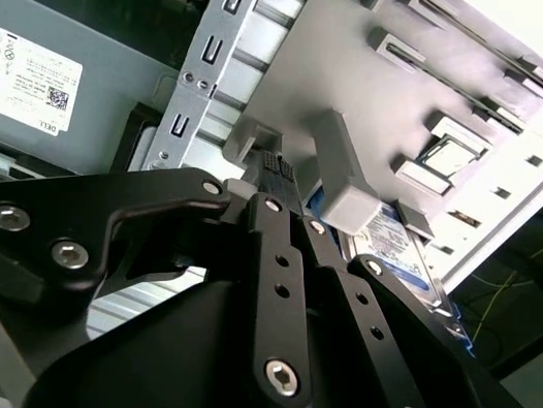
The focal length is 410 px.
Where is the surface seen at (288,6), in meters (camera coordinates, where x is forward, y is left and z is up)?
(0.319, -0.013, 0.154)

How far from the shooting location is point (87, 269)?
69 mm

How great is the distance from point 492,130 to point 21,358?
39.1 centimetres

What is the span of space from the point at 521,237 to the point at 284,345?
1591 mm

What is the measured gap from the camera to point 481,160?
381mm

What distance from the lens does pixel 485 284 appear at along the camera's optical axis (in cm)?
154.0

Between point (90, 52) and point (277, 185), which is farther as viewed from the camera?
point (90, 52)

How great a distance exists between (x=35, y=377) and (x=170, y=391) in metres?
0.021

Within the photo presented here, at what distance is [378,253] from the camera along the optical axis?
31.0 cm

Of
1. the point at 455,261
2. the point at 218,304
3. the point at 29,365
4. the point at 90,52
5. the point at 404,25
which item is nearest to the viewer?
the point at 29,365

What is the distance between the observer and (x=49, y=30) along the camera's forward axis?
7.05 inches

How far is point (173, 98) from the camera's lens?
0.181 metres

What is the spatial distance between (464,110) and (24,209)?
1.184 feet

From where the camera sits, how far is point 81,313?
0.071 metres

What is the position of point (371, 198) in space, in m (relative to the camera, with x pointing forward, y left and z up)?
(0.244, -0.058, 0.003)

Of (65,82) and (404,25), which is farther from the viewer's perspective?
(404,25)

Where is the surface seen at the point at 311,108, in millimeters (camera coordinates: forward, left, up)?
(357, -34, 82)

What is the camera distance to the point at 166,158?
0.197 metres

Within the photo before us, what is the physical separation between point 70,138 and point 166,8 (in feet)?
0.468

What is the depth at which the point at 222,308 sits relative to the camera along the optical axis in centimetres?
8.3

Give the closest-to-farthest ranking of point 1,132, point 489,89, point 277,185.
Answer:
point 277,185 < point 1,132 < point 489,89

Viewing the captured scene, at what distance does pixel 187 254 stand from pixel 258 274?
0.031 meters
